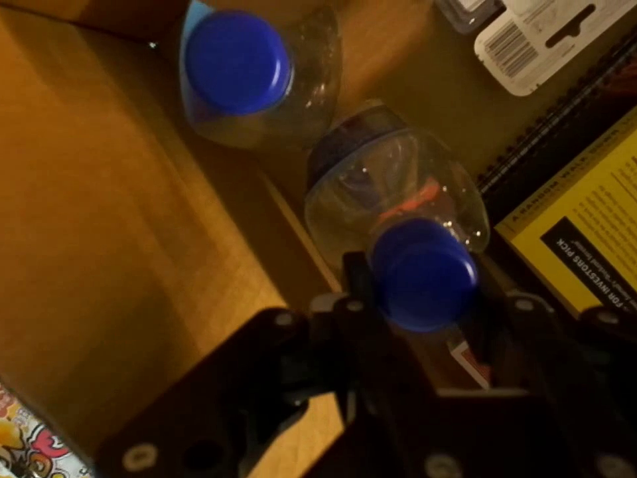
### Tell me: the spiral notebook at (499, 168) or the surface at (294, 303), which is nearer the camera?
surface at (294, 303)

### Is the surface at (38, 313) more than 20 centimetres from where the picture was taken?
no

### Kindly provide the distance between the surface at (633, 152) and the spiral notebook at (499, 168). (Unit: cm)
7.5

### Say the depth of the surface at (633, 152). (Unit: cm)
28.3

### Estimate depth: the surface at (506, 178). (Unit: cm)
31.7

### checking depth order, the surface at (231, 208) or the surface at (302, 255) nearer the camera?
surface at (231, 208)

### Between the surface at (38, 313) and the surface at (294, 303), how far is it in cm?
12.2

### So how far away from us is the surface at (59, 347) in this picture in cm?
8.9

